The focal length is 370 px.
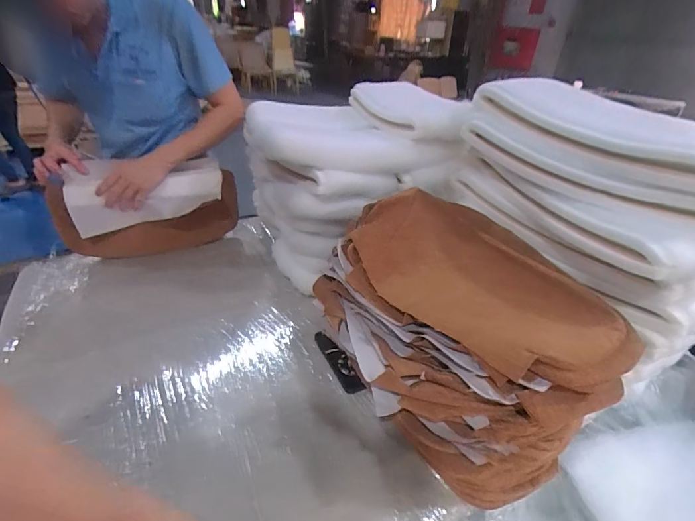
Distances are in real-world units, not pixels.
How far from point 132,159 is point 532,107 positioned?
38.16 inches

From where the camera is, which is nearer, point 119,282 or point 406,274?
point 406,274

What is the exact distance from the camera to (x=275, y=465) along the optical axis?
1.895 feet

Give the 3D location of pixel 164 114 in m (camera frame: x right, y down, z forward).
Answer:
(-0.466, -0.373, 0.944)

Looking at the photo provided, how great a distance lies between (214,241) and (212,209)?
9.7 cm

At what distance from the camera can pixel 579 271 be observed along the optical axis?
63.7cm

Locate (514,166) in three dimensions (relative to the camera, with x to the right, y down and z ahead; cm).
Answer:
(31.3, -17.7, 69.4)

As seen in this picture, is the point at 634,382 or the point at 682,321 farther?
the point at 634,382

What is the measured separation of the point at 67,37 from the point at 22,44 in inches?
5.82

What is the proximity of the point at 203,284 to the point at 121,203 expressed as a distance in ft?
0.94

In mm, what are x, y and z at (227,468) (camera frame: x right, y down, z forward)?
(-185, 319, 569)

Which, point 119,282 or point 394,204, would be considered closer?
point 394,204

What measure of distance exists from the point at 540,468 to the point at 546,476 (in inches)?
0.73

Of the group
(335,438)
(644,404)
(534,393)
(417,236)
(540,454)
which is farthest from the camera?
(644,404)

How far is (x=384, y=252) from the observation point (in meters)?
0.65

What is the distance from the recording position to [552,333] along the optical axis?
48.3 cm

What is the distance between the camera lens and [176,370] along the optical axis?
0.72m

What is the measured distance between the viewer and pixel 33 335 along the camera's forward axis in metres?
0.74

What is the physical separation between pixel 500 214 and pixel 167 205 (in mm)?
805

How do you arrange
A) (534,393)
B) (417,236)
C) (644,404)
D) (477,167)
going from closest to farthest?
(534,393)
(417,236)
(477,167)
(644,404)

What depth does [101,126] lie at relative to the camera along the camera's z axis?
96.5cm

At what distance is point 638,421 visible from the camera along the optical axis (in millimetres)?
844

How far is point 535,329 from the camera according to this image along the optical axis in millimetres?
488
